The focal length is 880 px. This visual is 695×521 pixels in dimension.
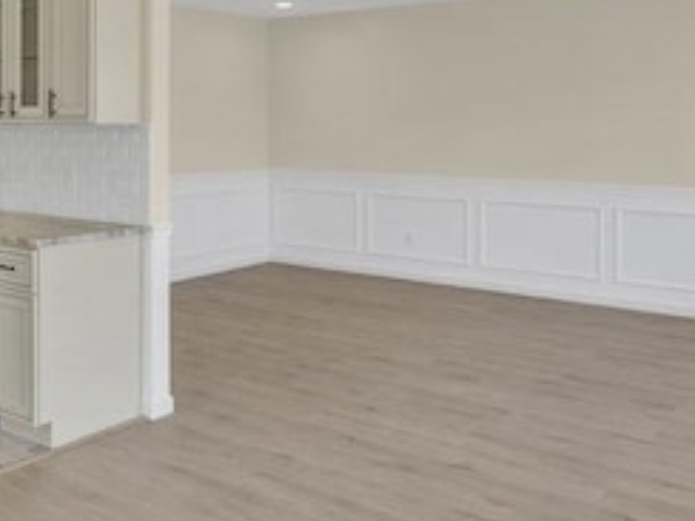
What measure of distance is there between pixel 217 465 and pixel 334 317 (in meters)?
2.83

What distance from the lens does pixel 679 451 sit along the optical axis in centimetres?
417

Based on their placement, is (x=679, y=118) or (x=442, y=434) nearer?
(x=442, y=434)

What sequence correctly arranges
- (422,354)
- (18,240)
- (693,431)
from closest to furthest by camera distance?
(18,240) < (693,431) < (422,354)

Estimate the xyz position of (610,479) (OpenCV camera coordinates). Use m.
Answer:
(1.00, 0.83, 3.82)

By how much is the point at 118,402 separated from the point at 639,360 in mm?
3130

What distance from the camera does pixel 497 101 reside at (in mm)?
7393

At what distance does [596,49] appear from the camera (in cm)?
689

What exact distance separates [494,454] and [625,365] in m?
1.74

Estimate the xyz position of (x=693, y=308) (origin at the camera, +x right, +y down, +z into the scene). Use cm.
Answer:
(238, 29, 675)

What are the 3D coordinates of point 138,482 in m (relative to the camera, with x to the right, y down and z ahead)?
(-0.82, 0.84, 3.49)

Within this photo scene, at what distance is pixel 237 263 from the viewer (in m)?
8.32

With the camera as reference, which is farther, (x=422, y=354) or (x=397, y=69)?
(x=397, y=69)

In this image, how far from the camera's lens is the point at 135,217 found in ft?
13.6

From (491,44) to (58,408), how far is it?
4.96m

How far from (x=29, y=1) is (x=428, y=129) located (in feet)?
14.4

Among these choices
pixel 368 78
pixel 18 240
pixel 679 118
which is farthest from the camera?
pixel 368 78

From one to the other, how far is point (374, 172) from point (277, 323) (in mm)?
2352

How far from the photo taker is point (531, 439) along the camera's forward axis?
13.8 ft

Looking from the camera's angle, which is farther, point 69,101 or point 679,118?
point 679,118

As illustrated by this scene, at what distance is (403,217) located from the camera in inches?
313

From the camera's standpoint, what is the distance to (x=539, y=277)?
7365 millimetres

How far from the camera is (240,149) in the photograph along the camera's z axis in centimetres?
832
